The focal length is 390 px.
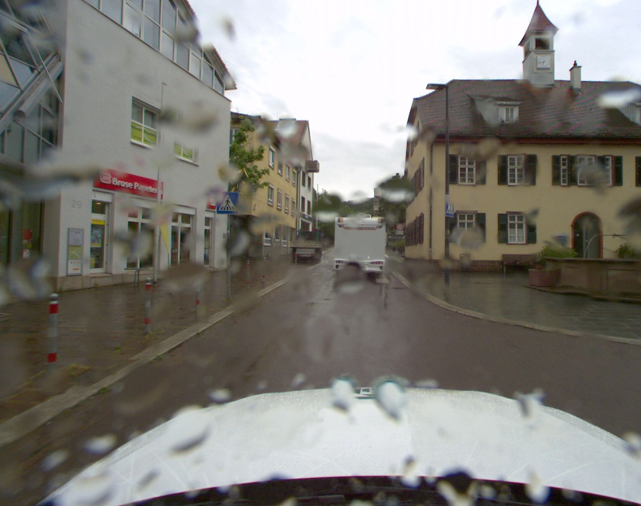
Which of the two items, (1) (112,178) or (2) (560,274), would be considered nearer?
(2) (560,274)

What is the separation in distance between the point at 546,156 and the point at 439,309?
15.4 meters

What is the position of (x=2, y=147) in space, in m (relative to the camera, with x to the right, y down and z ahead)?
(-6.67, -2.23, 9.04)

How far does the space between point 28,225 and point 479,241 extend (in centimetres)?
1828

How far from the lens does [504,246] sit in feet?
63.3

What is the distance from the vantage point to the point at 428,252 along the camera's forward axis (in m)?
19.8

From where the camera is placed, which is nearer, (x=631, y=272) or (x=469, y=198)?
(x=631, y=272)

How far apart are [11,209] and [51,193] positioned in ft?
3.36

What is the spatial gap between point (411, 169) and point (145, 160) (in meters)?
18.9

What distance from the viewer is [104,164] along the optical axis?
1324 centimetres

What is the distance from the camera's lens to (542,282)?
11713mm

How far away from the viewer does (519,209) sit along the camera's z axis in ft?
61.8

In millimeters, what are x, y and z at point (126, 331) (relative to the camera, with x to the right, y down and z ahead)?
(-3004, 1217, 6596)

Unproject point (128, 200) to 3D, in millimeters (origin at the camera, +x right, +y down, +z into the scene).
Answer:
(-6473, -1795, 14114)

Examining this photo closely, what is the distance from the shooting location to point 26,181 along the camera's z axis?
38.3ft

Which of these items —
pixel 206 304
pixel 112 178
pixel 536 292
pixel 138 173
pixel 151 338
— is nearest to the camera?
pixel 151 338

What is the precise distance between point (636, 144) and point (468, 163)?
8.86 meters

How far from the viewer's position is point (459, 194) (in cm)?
1963

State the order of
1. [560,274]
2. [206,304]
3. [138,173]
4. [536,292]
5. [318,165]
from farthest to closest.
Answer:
[318,165]
[138,173]
[560,274]
[536,292]
[206,304]

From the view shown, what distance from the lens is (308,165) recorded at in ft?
159

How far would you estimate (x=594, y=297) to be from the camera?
29.8ft

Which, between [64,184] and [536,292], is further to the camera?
[64,184]

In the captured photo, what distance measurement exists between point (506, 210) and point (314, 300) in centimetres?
1375
